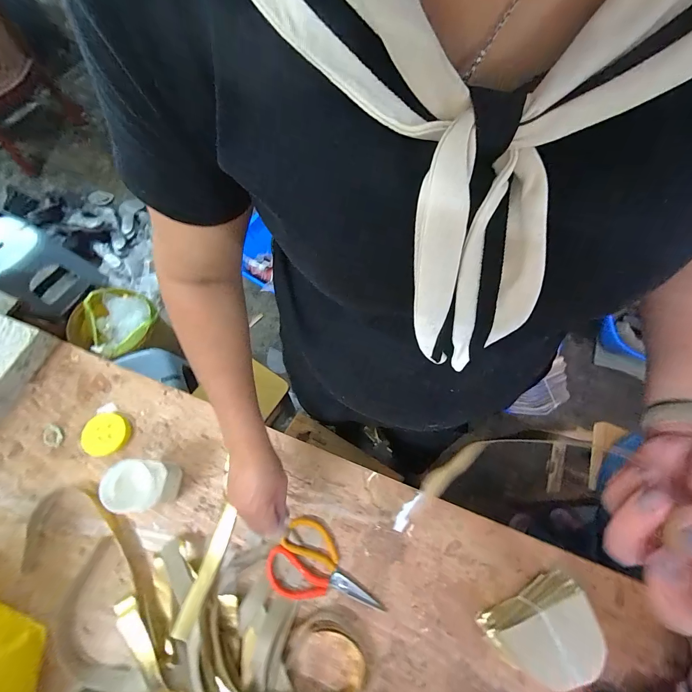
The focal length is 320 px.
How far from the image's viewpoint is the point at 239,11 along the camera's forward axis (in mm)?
124

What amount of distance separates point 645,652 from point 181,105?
0.85 meters

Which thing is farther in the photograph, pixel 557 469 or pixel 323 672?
pixel 557 469

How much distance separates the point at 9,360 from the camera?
0.56 meters

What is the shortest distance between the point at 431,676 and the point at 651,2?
69.6 centimetres

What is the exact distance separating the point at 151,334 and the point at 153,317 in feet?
0.21

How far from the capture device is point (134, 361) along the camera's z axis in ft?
3.37

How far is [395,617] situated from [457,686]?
0.12 metres

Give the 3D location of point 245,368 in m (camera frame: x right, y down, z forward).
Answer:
(-0.126, 0.028, 0.397)

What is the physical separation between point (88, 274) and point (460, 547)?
5.718ft

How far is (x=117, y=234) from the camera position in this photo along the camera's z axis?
1483mm

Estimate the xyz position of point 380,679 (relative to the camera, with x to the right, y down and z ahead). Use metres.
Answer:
(0.050, 0.484, 0.461)

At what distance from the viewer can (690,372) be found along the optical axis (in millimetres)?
240

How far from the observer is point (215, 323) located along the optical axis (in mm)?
358

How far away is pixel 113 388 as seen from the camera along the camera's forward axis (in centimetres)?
59.9

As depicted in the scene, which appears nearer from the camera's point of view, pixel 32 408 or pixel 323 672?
pixel 323 672

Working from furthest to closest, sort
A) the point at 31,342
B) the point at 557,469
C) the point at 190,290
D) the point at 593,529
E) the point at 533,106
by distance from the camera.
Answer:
1. the point at 557,469
2. the point at 593,529
3. the point at 31,342
4. the point at 190,290
5. the point at 533,106

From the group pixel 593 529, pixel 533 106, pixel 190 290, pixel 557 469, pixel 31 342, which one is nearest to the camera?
pixel 533 106

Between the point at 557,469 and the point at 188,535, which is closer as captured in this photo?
the point at 188,535

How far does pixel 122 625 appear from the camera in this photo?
1.471ft

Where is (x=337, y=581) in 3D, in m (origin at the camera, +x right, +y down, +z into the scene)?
(-0.013, 0.371, 0.500)

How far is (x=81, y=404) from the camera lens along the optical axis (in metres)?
0.58

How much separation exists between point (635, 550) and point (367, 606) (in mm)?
450
